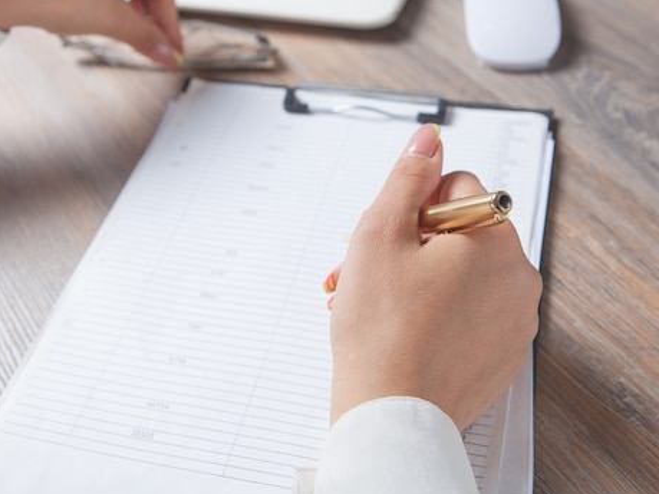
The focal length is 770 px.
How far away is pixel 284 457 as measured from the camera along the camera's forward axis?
17.5 inches

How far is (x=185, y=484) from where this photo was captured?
17.3 inches

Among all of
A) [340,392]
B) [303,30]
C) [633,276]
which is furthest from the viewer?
[303,30]

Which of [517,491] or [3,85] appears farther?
[3,85]

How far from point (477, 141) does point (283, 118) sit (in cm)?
16

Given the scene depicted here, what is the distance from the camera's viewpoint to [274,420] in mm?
462

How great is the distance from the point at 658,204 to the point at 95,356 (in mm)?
409

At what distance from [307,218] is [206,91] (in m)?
0.19

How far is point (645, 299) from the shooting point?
505 mm

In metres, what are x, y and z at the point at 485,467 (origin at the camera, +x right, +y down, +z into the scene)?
(0.09, 0.12, 0.44)

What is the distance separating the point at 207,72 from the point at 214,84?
0.03m

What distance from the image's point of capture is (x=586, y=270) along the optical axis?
1.72ft

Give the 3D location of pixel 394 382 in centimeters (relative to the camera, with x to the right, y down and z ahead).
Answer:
(3, 7, 41)

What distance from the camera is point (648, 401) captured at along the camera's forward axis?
46 centimetres

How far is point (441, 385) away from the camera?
1.37 ft

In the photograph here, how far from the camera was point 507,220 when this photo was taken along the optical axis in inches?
17.9

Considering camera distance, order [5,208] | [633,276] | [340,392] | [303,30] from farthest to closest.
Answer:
[303,30] → [5,208] → [633,276] → [340,392]

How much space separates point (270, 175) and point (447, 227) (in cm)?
20

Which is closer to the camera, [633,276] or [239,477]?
[239,477]

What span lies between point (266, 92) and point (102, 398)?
30cm

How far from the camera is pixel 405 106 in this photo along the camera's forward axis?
64 centimetres

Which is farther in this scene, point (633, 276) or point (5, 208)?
point (5, 208)

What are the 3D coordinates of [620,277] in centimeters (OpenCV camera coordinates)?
(20, 2, 52)
